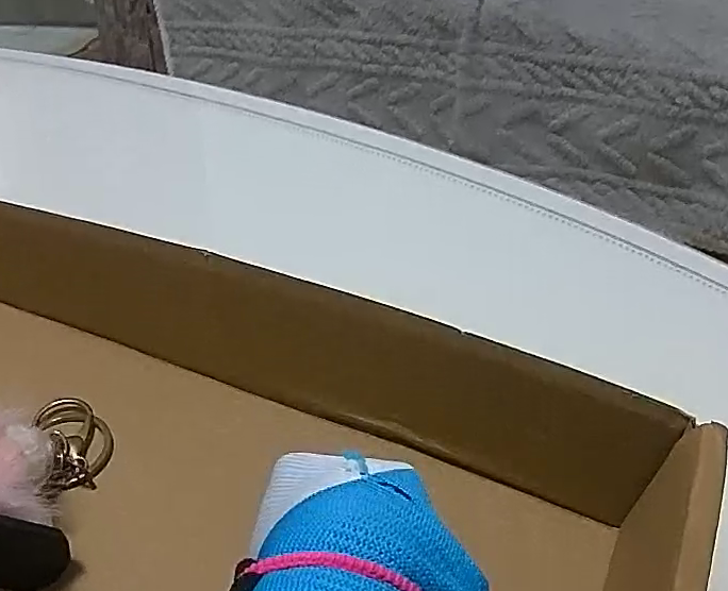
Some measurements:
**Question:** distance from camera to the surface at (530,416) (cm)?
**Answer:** 19.9

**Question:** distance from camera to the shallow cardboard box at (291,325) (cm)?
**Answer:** 22.1

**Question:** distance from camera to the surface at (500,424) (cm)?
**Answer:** 20.5

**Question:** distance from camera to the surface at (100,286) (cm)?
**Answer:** 24.6

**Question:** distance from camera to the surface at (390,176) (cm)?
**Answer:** 35.5

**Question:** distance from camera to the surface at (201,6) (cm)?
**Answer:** 117.3

